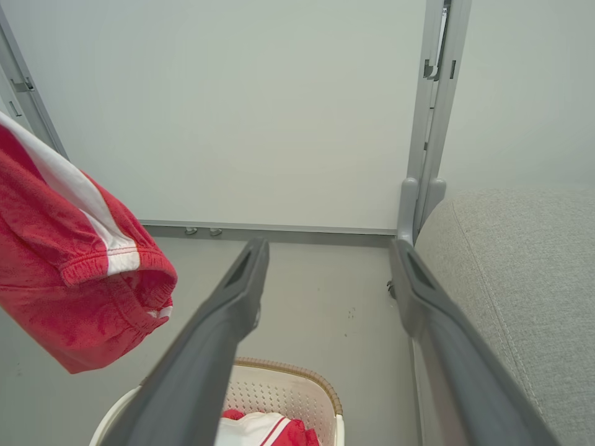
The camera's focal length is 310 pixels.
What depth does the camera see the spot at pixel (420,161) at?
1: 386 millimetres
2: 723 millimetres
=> 2
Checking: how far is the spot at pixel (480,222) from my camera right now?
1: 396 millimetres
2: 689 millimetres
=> 1
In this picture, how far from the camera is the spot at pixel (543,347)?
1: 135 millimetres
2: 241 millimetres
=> 2
